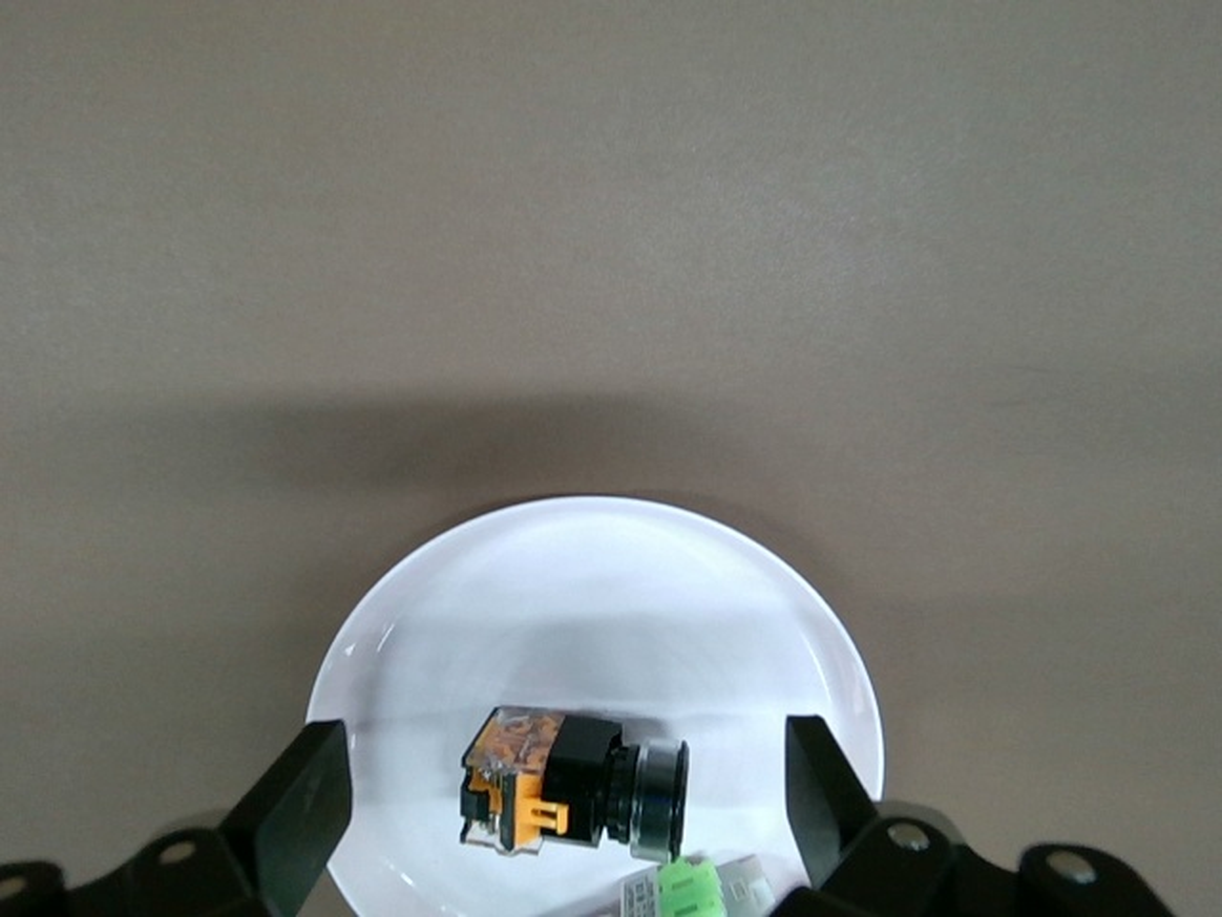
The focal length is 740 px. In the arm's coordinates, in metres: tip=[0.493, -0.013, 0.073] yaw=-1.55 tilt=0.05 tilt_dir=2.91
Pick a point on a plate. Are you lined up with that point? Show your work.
Plate: at (634, 612)
Going straight down, the gripper lands at: (582, 608)
Offset right in the image ≈ 0.017 m
Offset up in the image ≈ -0.001 m
Image right, in the arm's axes = (cos(yaw), sin(yaw)) = (cos(-1.55), sin(-1.55)) = (0.021, -1.000)
Image up, in the arm's axes = (-sin(yaw), cos(yaw)) = (1.000, 0.021)
Move = offset right × image right + offset up × image up = 0.017 × (0.021, -1.000) + (-0.001) × (1.000, 0.021) = (-0.001, -0.017) m
Target = tip + move = (0.493, -0.013) + (-0.001, -0.017) = (0.492, -0.030) m
Distance to move = √((-0.001)² + (-0.017)²) = 0.017 m
Lined up (within 0.02 m)? 0.017 < 0.02, so yes
